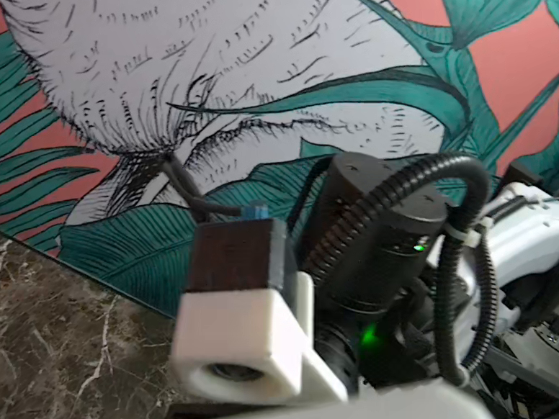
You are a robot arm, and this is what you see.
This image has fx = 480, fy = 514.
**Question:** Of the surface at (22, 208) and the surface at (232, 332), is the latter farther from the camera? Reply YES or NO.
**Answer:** NO

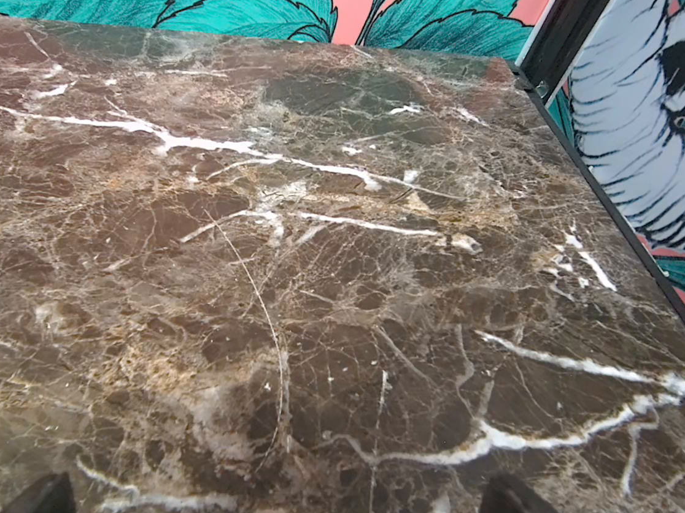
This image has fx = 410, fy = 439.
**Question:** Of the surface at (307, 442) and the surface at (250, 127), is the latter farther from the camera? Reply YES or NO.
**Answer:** YES

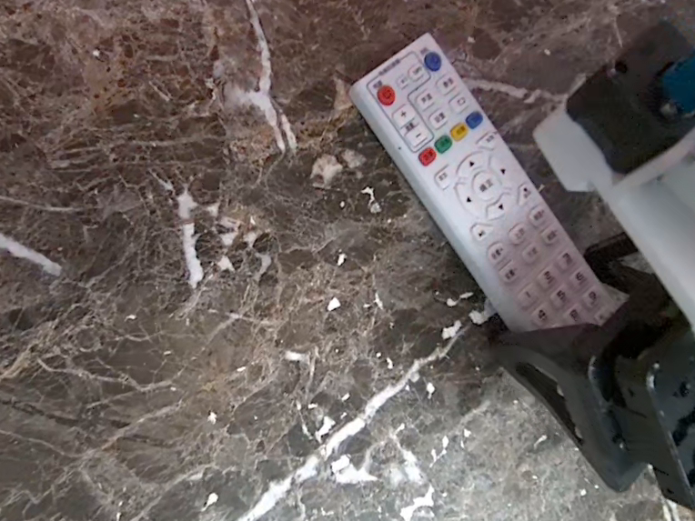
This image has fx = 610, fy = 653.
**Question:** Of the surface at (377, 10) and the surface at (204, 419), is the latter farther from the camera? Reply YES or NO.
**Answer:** NO

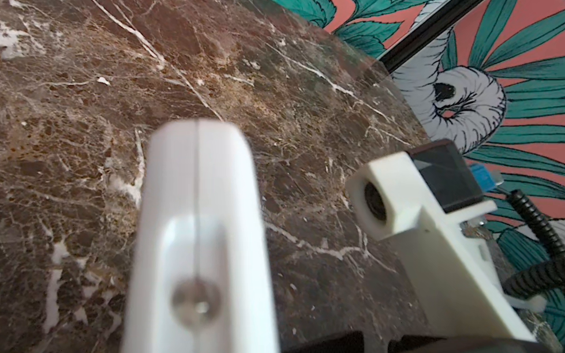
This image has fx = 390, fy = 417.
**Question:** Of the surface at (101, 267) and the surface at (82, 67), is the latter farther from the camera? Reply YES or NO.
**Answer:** YES

